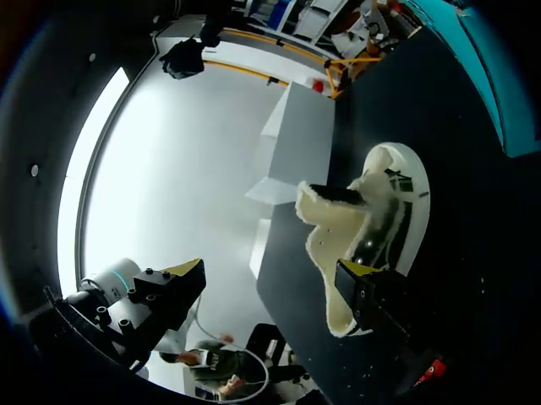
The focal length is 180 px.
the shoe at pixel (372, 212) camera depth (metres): 0.144
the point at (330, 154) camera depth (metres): 0.415
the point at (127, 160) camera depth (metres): 1.266
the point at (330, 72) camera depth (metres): 1.540
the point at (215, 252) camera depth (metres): 1.442
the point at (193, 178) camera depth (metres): 1.438
